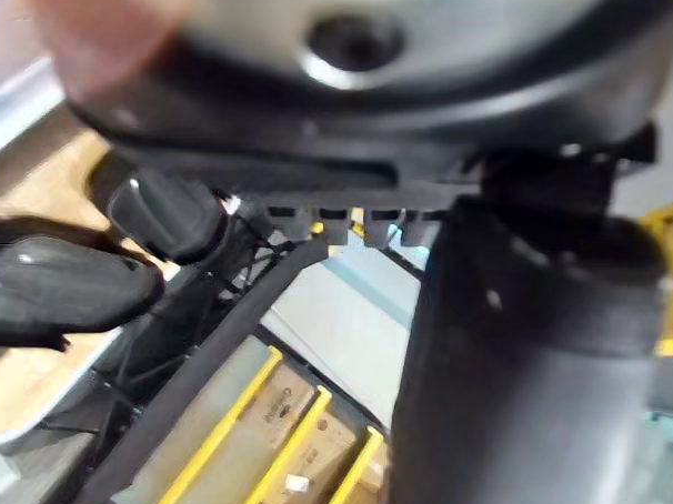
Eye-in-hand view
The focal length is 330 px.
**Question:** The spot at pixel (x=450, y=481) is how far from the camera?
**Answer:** 0.051 metres

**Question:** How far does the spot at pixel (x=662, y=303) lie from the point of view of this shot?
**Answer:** 0.040 metres

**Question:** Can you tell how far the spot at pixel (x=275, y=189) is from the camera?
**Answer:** 0.072 metres

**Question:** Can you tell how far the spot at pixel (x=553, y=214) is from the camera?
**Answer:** 0.049 metres

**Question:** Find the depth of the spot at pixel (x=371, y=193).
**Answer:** 0.071 metres

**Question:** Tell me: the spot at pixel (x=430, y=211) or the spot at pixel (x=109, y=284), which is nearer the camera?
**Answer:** the spot at pixel (x=430, y=211)

